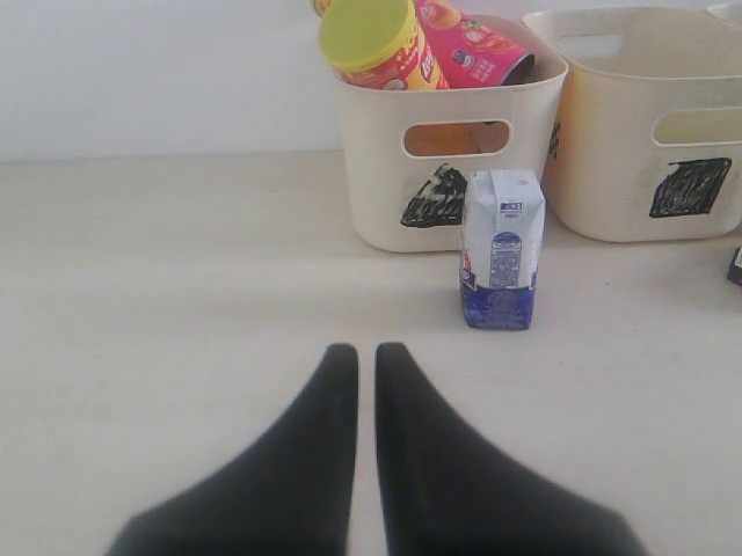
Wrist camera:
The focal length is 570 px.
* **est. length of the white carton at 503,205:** 10.9cm
